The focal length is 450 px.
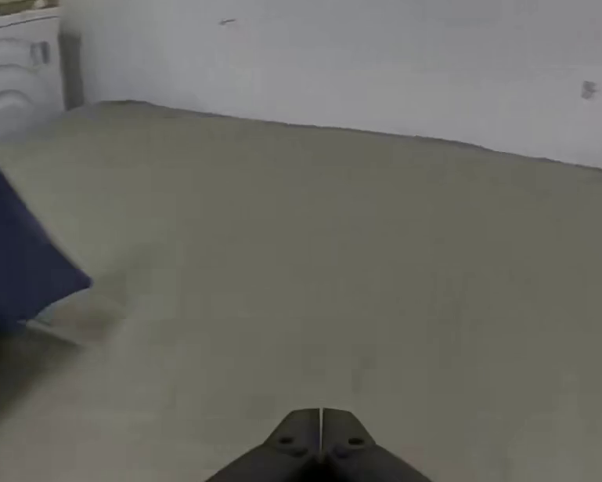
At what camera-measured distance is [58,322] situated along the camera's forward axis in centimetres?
43.7

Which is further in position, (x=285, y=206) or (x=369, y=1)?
(x=369, y=1)

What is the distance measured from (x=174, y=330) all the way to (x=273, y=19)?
95.4 cm

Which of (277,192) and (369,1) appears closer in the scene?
(277,192)

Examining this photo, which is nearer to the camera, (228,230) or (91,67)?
(228,230)

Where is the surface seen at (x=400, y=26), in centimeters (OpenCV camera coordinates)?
(24.2, -52.9, 99.6)

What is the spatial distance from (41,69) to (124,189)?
83.9cm

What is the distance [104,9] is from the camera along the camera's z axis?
126.6 cm

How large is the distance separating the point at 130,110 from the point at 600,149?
1.299 meters

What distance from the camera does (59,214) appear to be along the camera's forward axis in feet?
2.135

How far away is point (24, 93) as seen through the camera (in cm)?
116.9

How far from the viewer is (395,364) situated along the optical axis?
402 millimetres

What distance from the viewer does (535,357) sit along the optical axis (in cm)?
39.9

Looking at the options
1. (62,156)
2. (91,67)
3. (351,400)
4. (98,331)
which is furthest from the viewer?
(91,67)

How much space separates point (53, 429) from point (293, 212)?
0.447 m

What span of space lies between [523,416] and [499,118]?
2.857 ft

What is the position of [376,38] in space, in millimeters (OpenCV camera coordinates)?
(187, -506, 1030)

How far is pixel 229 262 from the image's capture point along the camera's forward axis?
1.796 ft

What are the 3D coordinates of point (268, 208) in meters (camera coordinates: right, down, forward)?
(-0.050, -0.050, 0.681)

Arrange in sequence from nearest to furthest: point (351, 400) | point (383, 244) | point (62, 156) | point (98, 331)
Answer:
point (351, 400)
point (98, 331)
point (383, 244)
point (62, 156)

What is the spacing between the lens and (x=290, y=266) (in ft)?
1.779

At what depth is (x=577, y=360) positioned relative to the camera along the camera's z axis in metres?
0.389

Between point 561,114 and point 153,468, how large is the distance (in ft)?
3.632
